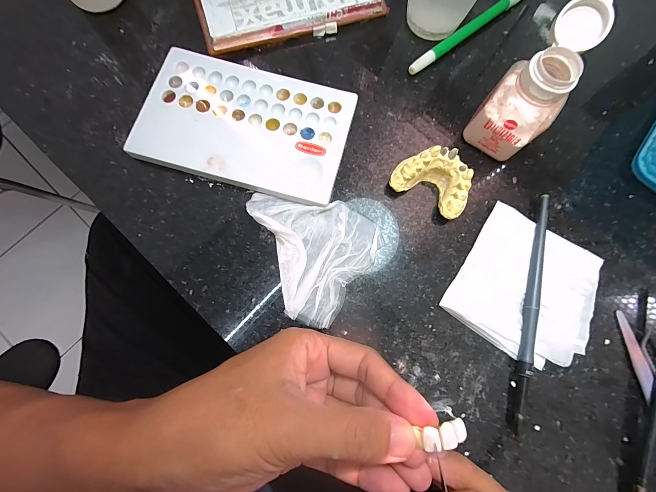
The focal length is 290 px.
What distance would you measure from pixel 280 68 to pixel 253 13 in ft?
0.15

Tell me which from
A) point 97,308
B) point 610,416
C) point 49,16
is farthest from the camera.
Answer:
point 97,308

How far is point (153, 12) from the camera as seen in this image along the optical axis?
243 mm

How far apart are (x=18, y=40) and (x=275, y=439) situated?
0.36 metres

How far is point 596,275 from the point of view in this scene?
0.21 meters

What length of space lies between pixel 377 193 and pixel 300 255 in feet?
0.25

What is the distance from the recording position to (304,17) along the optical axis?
0.23 metres

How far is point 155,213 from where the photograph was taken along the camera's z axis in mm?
210

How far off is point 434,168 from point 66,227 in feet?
4.28

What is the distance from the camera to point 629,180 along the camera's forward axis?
0.23 metres

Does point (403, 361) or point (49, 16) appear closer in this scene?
point (403, 361)

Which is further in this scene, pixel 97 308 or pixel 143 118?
pixel 97 308

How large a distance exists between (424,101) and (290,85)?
10.9cm

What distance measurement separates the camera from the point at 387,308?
0.665 ft

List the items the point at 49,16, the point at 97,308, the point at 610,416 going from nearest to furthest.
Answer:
the point at 610,416 < the point at 49,16 < the point at 97,308

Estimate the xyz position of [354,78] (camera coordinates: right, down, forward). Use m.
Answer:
(0.022, -0.139, 0.238)

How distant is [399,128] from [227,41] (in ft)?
0.50

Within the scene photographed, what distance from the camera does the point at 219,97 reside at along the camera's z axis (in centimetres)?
21.9

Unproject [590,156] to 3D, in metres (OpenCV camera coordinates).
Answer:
(0.210, -0.071, 0.229)

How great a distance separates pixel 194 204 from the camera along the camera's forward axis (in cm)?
21.3

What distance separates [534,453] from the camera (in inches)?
7.30

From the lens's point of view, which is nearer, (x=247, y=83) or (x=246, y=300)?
(x=246, y=300)

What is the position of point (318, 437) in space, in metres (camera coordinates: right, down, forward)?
(-0.004, 0.077, 0.116)
